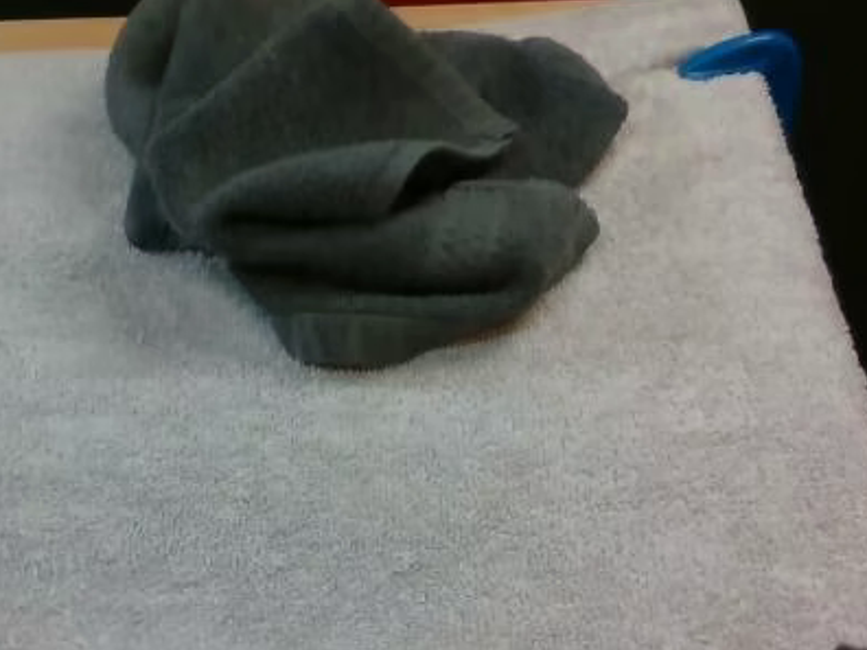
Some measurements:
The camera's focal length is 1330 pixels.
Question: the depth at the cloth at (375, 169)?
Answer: 18.6 inches

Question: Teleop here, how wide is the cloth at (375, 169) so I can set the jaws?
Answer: 5.5 inches

